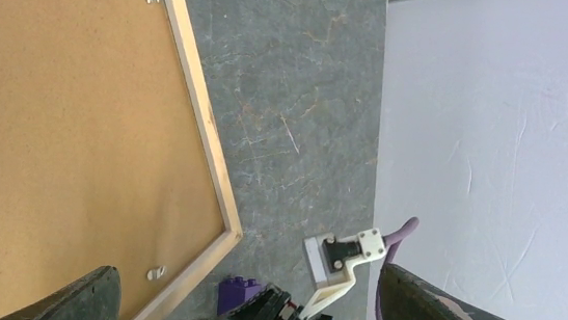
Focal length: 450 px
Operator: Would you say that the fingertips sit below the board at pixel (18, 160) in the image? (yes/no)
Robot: Yes.
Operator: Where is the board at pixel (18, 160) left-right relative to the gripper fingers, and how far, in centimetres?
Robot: Roughly 13.2cm left for the board at pixel (18, 160).
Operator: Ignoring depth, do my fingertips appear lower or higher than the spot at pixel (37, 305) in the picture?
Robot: The fingertips are higher in the picture.
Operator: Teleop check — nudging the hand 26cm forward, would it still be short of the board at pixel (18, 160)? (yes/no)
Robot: No
